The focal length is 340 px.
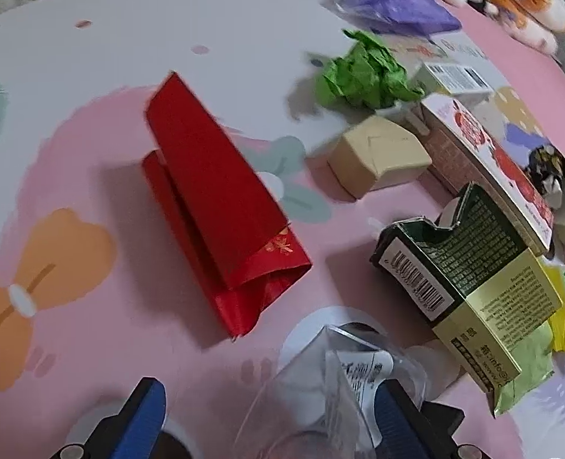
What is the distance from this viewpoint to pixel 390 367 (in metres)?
0.113

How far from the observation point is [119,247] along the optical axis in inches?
5.90

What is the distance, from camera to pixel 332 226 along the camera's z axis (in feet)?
0.611

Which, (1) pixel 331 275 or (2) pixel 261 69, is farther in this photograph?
(2) pixel 261 69

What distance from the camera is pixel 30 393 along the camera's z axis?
0.109 metres

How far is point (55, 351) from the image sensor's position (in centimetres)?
12.1

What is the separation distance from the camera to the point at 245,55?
232 mm

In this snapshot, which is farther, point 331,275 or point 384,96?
point 384,96

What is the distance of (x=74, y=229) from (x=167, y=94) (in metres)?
0.079

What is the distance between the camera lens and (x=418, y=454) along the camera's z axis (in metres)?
0.069

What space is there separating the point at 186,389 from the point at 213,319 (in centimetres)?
3.4

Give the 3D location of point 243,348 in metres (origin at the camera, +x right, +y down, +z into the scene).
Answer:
(-0.018, 0.053, 0.146)

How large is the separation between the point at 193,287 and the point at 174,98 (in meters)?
0.085

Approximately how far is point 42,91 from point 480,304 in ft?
0.988

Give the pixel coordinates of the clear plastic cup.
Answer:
[319, 435]

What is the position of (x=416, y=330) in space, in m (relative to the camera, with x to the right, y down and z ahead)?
(0.076, 0.054, 0.175)

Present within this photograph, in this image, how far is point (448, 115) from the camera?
8.12 inches

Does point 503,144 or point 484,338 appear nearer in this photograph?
point 484,338
